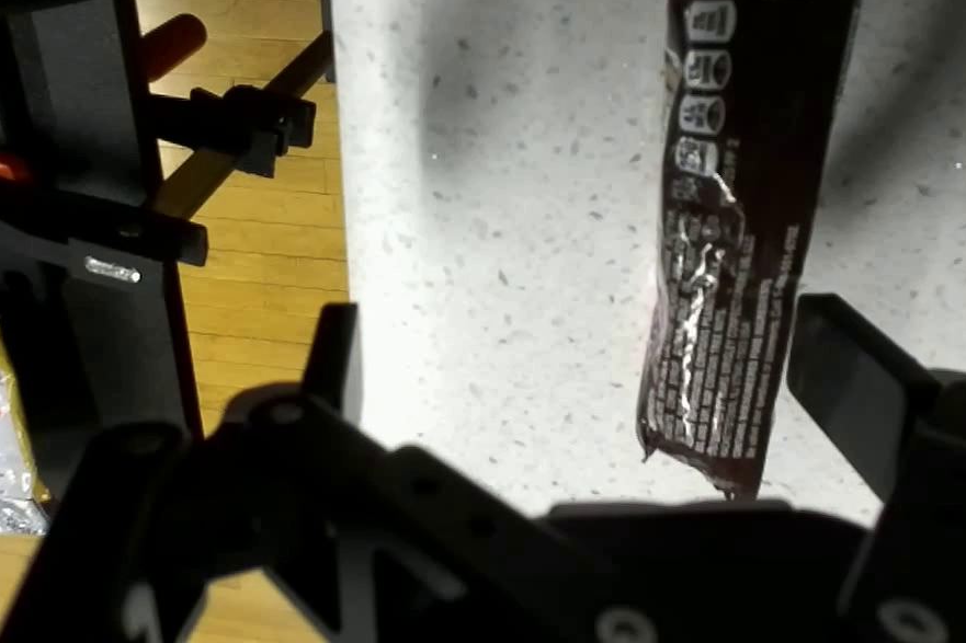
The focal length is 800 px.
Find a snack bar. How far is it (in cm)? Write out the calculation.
Pixel: (731, 237)
Endpoints: (663, 154), (822, 180)
Size in pixels = √((822 − 663)² + (180 − 154)²) = 161 px
True size ≈ 2.9 cm
Depth = focal length × true size / size in pixels = 800 × 2.9 / 161 = 14.4 cm
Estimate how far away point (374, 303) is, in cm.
21.2
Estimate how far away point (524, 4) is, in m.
0.167
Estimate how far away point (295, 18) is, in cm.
106.0
